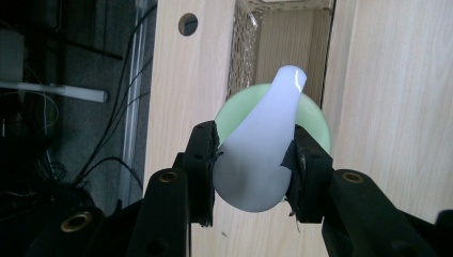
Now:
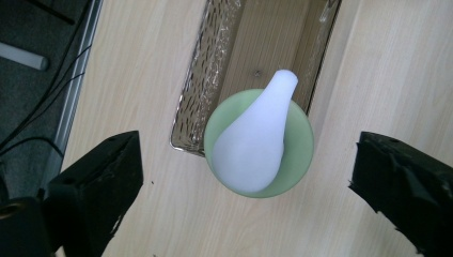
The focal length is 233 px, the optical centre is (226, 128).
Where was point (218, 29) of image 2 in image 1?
[243, 51]
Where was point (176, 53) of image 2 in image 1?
[214, 74]
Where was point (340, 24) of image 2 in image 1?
[342, 26]
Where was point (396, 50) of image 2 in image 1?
[395, 38]
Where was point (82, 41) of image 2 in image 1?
[131, 71]
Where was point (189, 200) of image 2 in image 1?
hidden
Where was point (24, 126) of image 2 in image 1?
[98, 150]
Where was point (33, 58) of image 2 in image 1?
[97, 93]
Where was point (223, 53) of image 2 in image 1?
[251, 66]
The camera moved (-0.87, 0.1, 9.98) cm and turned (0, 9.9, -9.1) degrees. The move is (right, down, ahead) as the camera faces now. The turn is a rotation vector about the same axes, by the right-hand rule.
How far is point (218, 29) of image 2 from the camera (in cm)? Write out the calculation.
Same point in image 1: (243, 51)
Lens distortion: small
Without the rotation = (243, 51) rotated by (0, -9.9, 9.1) degrees = (215, 52)
Disparity in y = 52 - 29 = 23 px
Pixels from centre = 52 - 128 = -76 px
Depth = (focal length * move down - pixels from centre * move ahead) / disparity = (233 * 0.1 - (-76) * 9.98) / 23 = (23.3 - (-758.48)) / 23 = 781.78 / 23 = 34.0 cm
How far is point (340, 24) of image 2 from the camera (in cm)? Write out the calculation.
Same point in image 1: (342, 26)
Lens distortion: small
Without the rotation = (342, 26) rotated by (0, -9.9, 9.1) degrees = (309, 48)
Disparity in x = 309 - 340 = -31 px
Pixels from centre = 309 - 226 = 83 px
Depth = (focal length * move right - pixels from centre * move ahead) / disparity = (233 * (-0.87) - 83 * 9.98) / (-31) = (-202.71 - 828.34) / (-31) = -1031.05 / (-31) = 33.3 cm
